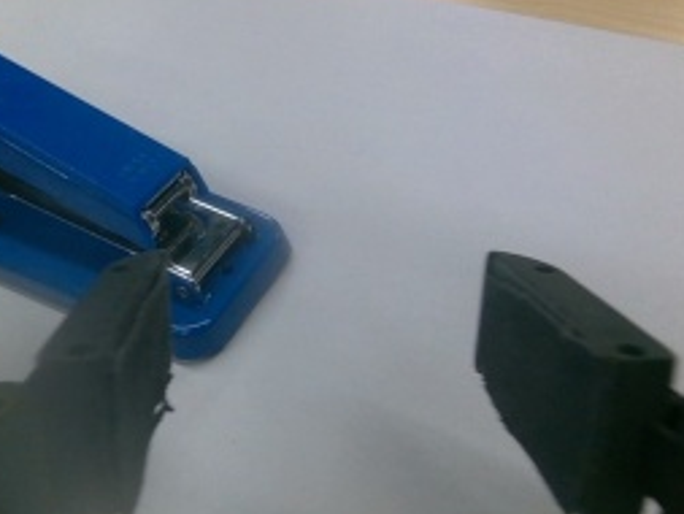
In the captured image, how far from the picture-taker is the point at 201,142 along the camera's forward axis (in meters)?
0.215

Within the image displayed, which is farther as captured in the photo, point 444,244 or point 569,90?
point 569,90

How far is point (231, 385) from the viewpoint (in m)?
0.145

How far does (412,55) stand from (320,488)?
0.182m

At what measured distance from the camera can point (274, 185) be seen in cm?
19.7

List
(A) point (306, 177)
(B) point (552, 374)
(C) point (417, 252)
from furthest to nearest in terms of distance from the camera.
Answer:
(A) point (306, 177) → (C) point (417, 252) → (B) point (552, 374)

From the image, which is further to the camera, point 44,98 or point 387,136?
point 387,136

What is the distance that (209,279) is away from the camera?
0.149m

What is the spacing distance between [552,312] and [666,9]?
0.289 meters

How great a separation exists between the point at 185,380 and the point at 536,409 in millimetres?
91

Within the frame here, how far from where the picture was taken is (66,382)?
0.066m

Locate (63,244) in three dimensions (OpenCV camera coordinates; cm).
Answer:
(-8.1, -0.4, 16.2)

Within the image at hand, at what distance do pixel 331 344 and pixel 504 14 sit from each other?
0.187 meters

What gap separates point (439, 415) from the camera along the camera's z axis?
0.139 meters

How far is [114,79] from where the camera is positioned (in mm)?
248

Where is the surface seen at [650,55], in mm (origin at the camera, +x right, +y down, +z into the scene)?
(117, -77, 239)

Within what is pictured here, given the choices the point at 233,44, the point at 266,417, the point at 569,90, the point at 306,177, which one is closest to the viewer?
the point at 266,417

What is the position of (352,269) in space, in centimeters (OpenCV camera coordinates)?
(0.3, 0.3, 17.0)

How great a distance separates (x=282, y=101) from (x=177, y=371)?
0.407 feet

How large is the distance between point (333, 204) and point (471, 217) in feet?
0.139

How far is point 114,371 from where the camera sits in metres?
0.067

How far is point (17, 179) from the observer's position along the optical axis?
164 millimetres
